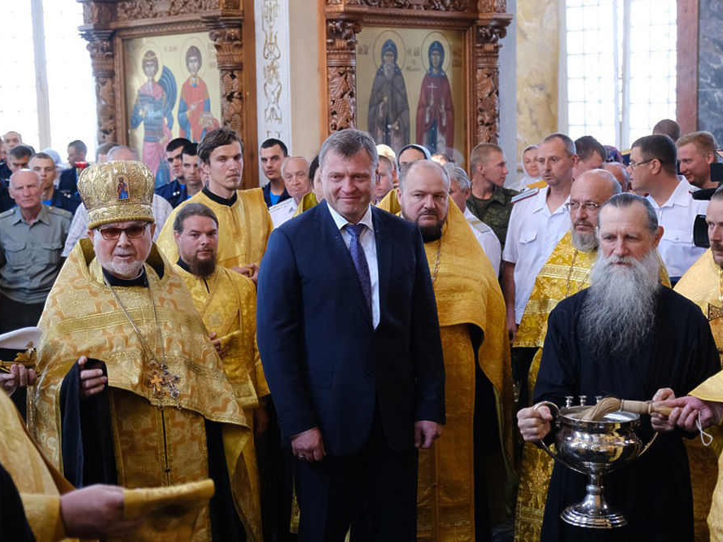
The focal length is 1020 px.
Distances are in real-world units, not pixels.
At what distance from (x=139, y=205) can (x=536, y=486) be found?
2.20 meters

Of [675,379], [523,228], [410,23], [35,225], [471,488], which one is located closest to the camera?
[675,379]

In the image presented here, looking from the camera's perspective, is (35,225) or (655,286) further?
(35,225)

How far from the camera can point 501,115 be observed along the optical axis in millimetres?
9887

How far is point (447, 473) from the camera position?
15.7 ft

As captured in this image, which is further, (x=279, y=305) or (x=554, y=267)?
(x=554, y=267)

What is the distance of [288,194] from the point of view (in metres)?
7.35

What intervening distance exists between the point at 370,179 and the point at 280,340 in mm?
712

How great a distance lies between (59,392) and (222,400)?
0.71 meters

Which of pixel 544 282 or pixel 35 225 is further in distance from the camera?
pixel 35 225

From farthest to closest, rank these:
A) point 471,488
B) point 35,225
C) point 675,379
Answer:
point 35,225 > point 471,488 > point 675,379

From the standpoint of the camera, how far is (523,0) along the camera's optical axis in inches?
640

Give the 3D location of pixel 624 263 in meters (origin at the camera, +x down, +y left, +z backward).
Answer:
(-0.03, -0.98, -3.80)

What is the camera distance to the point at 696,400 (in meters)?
3.27

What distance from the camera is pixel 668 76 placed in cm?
1675

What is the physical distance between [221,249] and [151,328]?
1.99 m

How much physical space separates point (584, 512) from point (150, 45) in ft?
24.3

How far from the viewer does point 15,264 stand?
707 centimetres

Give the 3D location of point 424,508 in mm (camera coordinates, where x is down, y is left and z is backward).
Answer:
(1110, -295, -4776)

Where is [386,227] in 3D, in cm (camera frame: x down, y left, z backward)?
(-17, -10, -398)

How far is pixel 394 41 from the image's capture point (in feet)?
29.6

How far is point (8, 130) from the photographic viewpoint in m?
15.3

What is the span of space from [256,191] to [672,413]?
3.49 meters
